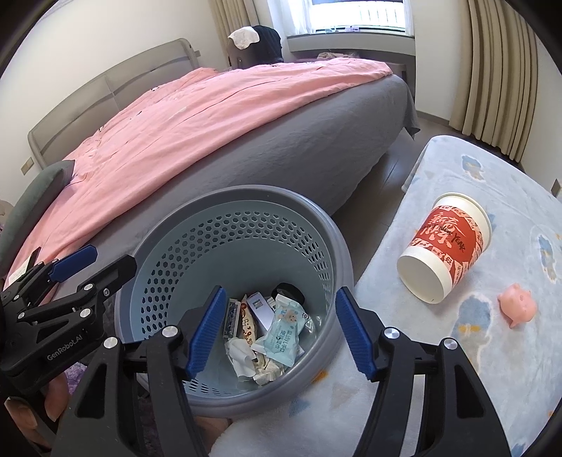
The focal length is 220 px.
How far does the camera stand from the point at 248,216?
30.4 cm

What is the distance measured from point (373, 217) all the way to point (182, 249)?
0.777 metres

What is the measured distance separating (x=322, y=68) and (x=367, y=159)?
1.168ft

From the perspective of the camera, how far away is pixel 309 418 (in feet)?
0.382

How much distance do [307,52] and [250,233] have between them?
2.524 metres

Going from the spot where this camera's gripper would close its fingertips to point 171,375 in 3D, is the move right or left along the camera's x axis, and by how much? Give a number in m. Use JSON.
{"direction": "left", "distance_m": 0.036}

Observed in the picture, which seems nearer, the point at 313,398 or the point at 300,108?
the point at 313,398

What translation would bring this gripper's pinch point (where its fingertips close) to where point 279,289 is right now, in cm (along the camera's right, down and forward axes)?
(-0.6, 6.5, 27.0)

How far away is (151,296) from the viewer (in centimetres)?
24.9

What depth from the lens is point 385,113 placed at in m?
0.614

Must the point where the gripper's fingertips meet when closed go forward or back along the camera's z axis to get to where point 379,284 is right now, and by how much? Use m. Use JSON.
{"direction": "forward", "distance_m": 0.048}

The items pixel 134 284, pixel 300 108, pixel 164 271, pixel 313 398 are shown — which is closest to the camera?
pixel 313 398

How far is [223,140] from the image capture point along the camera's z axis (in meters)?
0.334

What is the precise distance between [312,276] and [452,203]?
210 millimetres

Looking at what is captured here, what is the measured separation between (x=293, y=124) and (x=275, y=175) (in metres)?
0.125

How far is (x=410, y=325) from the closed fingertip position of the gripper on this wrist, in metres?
0.115

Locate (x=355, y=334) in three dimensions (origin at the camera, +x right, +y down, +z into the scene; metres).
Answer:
(0.032, 0.043, 0.083)

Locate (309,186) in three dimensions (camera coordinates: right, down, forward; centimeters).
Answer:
(5.9, -10.3, 44.8)

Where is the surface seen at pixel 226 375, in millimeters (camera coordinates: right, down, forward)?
(-100, 253, 319)

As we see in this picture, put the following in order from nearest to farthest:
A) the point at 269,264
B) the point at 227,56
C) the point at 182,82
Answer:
the point at 269,264 → the point at 182,82 → the point at 227,56

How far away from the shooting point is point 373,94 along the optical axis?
0.544 m

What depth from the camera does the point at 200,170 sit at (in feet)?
1.051

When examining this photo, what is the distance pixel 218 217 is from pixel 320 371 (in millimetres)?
243

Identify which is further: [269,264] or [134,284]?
[269,264]

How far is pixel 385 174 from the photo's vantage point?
39.67 inches

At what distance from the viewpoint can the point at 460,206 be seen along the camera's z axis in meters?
0.135

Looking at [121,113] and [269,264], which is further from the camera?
[121,113]
